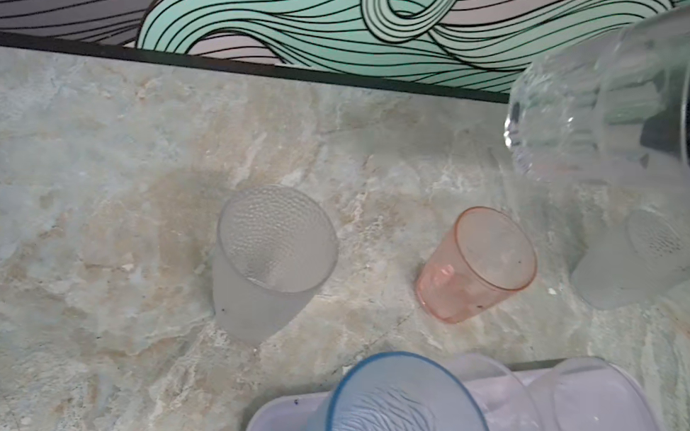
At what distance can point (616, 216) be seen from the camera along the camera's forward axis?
622 mm

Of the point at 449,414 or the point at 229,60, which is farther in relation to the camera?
the point at 229,60

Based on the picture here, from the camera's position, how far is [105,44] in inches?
19.49

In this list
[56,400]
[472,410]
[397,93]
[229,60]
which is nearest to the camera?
[472,410]

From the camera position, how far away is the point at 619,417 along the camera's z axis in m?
0.442

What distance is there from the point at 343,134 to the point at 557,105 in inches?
10.30

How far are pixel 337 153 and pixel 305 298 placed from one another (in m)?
0.240

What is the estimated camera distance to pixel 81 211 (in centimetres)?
36.2

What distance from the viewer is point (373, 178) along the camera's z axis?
50.4cm

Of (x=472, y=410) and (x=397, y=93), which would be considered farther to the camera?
(x=397, y=93)

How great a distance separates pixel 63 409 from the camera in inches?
10.91

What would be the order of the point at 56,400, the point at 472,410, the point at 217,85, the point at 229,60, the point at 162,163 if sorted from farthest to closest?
the point at 229,60 > the point at 217,85 > the point at 162,163 > the point at 56,400 > the point at 472,410

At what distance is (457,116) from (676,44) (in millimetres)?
353

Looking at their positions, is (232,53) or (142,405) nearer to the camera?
(142,405)

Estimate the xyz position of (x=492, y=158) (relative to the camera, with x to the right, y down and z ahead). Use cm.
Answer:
(16.7, -5.6, 59.7)

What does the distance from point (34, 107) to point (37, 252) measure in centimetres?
13.5

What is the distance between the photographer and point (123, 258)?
353mm

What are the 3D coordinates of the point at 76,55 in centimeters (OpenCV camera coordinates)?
(-25.0, -13.5, 44.9)

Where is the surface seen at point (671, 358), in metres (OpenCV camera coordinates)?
(0.337, 0.143, 0.518)

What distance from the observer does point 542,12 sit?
64.7 centimetres

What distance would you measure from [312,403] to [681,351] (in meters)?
0.423

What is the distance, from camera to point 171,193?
0.403m

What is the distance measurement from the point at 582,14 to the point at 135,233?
23.24 inches
